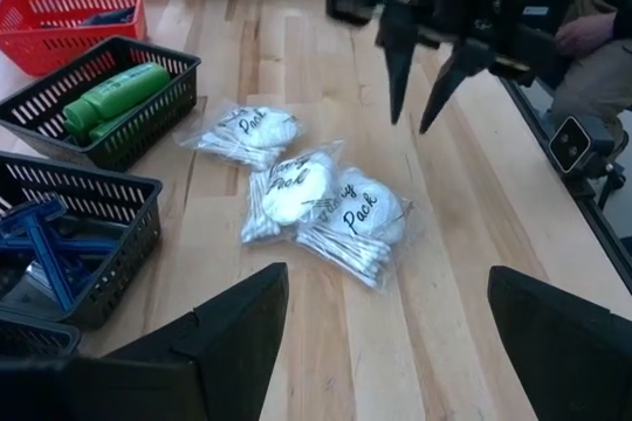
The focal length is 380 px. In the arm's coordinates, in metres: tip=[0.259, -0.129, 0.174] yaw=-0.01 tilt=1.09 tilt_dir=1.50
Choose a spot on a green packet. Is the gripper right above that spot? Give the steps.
Green packet: at (116, 96)
Where the gripper would land: below the picture
Offset right in the picture ≈ -0.220 m
Offset up in the picture ≈ 0.254 m
Picture right, in the arm's axes = (cos(yaw), sin(yaw)) = (cos(-0.01), sin(-0.01)) = (1.000, -0.010)
Picture up, in the arm's axes = (-sin(yaw), cos(yaw)) = (0.010, 1.000)
Move = offset right × picture right + offset up × picture up = -0.220 × (1.000, -0.010) + 0.254 × (0.010, 1.000) = (-0.217, 0.256) m
New position = tip + move = (0.259, -0.129) + (-0.217, 0.256) = (0.042, 0.127) m
Length of the move = √((-0.217)² + 0.256²) = 0.336 m
Lined up (within 0.02 m)? 0.336 ≥ 0.02, so no
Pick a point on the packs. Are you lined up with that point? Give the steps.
Packs: at (311, 205)
Where the gripper would land: below the picture
Offset right in the picture ≈ -0.029 m
Offset up in the picture ≈ 0.143 m
Picture right, in the arm's axes = (cos(yaw), sin(yaw)) = (cos(-0.01), sin(-0.01)) = (1.000, -0.010)
Picture up, in the arm's axes = (-sin(yaw), cos(yaw)) = (0.010, 1.000)
Move = offset right × picture right + offset up × picture up = -0.029 × (1.000, -0.010) + 0.143 × (0.010, 1.000) = (-0.028, 0.143) m
New position = tip + move = (0.259, -0.129) + (-0.028, 0.143) = (0.231, 0.014) m
Length of the move = √((-0.028)² + 0.143²) = 0.146 m
Lined up (within 0.02 m)? 0.146 ≥ 0.02, so no
